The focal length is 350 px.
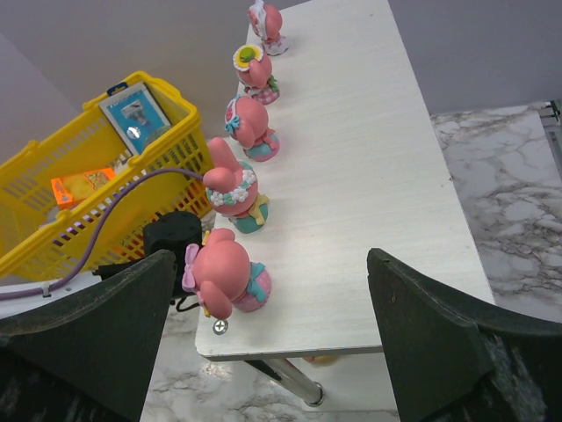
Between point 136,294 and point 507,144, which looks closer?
point 136,294

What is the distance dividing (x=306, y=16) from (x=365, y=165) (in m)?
0.31

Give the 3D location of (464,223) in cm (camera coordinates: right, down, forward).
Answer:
(12.5, 0.7, 23.6)

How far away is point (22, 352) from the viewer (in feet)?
0.20

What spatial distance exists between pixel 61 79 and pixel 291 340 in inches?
39.64

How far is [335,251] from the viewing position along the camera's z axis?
0.25m

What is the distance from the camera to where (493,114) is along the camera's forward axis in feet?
2.40

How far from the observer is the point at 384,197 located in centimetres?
26.9

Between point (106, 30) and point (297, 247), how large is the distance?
78.2 cm

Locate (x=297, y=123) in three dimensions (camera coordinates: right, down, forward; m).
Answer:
(0.014, -0.092, 0.355)

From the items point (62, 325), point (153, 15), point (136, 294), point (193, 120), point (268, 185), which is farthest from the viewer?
point (153, 15)

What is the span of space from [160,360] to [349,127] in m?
0.55

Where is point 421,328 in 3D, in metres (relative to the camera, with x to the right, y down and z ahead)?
(0.036, 0.030, 0.090)

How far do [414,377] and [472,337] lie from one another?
0.04 m

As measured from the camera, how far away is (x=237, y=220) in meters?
0.28

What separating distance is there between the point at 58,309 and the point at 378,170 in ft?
0.82

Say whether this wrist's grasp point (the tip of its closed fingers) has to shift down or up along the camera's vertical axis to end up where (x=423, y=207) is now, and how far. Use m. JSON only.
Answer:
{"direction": "up", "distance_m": 0.024}

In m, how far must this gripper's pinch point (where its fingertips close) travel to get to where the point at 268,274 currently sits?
0.11

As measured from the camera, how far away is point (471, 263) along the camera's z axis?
21.9cm

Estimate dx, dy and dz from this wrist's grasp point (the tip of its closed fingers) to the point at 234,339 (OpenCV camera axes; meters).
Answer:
(-0.027, 0.068, 0.089)

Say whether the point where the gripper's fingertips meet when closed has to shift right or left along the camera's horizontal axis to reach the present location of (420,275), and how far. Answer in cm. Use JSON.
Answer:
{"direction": "right", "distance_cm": 4.9}

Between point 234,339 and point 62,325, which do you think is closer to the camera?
point 62,325

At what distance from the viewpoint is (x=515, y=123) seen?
70.1cm

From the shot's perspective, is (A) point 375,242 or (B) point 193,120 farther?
(B) point 193,120

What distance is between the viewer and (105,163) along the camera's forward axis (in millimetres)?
862

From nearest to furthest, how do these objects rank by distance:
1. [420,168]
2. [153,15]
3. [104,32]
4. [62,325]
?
[62,325] → [420,168] → [153,15] → [104,32]

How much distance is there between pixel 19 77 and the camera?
2.770 feet
